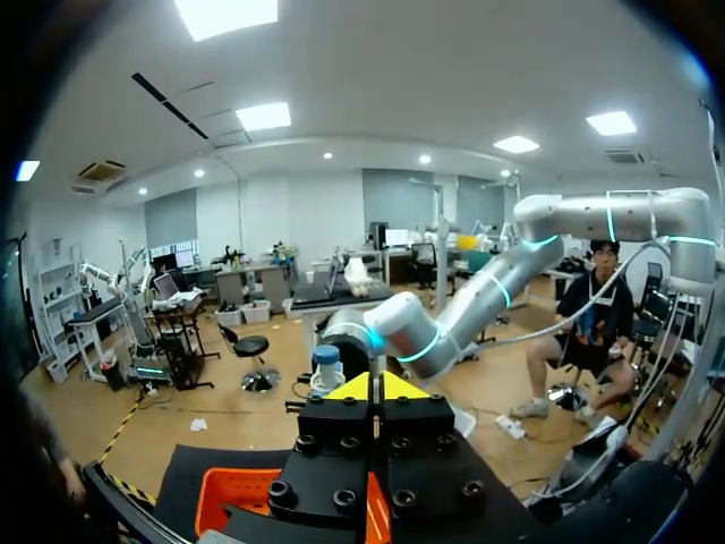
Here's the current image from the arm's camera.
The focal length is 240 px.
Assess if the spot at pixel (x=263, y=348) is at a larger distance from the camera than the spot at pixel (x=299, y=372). nope
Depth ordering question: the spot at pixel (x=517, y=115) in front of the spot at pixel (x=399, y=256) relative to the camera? yep
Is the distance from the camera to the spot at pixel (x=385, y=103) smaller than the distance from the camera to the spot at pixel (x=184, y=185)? yep
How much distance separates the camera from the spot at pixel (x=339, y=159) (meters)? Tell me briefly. Roughly 3.92 metres.
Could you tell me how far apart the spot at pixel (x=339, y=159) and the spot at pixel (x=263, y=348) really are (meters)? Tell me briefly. 3.54 metres or so.
